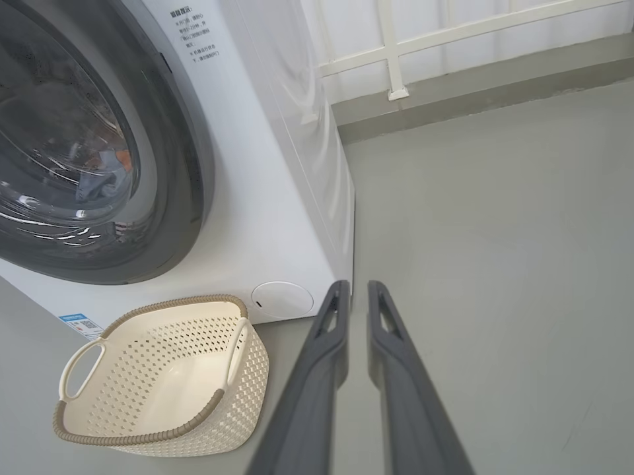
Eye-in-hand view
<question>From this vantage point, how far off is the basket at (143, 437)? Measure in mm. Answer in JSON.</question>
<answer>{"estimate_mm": 368}</answer>
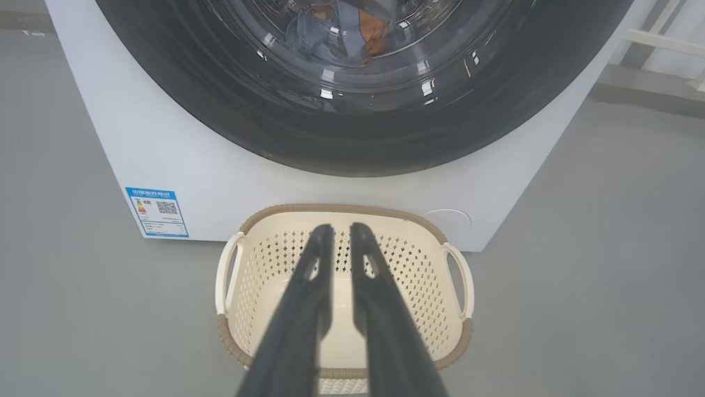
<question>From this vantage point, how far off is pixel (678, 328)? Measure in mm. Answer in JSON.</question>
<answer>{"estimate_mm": 593}</answer>
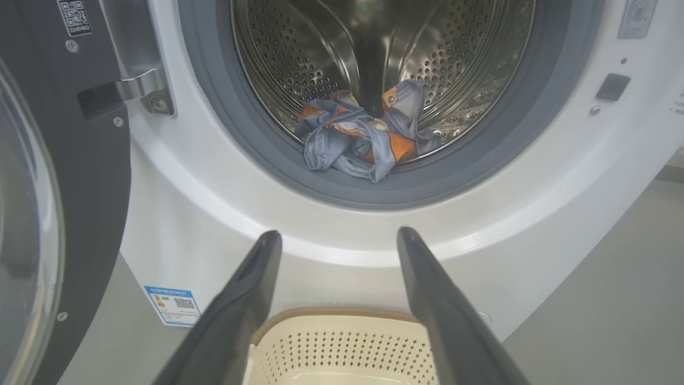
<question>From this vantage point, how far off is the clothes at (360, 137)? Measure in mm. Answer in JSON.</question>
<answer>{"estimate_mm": 344}</answer>
